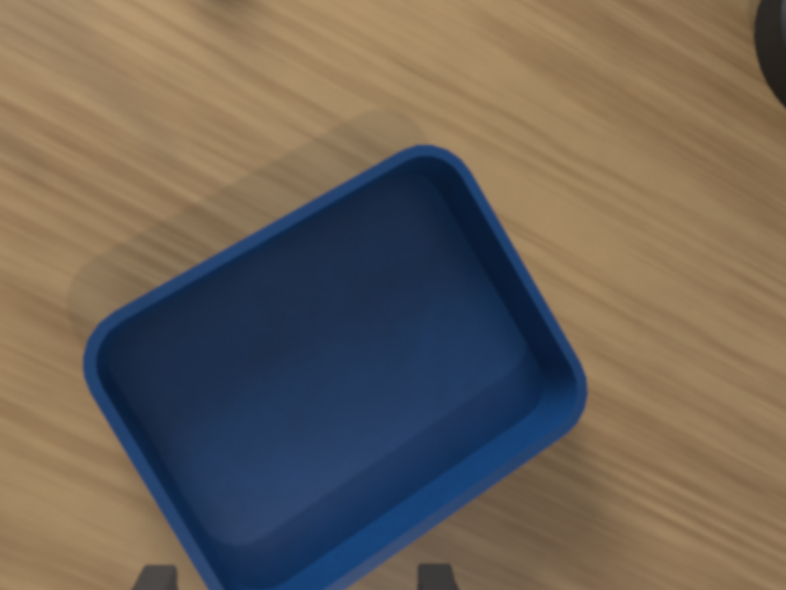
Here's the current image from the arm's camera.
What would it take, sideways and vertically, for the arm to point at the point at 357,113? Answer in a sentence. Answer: Adjust 0.013m right and 0.100m up.
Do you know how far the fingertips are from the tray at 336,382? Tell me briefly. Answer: About 0.161m from the tray.
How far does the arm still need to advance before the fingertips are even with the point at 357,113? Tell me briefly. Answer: About 0.191m, forward only.
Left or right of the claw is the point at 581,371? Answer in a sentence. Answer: I'm going with right.
